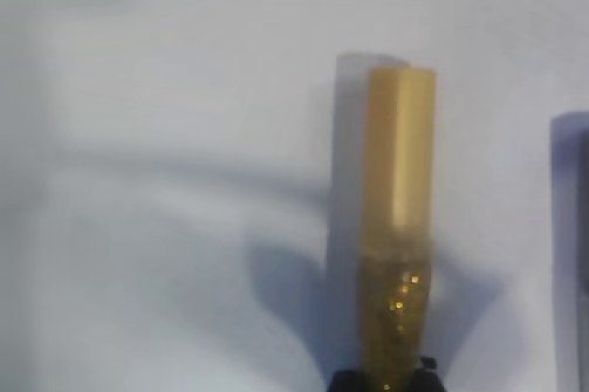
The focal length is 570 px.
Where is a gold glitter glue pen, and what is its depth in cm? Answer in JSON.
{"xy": [394, 258], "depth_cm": 10.2}
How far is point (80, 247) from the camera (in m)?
0.107
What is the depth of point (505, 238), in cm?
11.6
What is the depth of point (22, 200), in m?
0.104
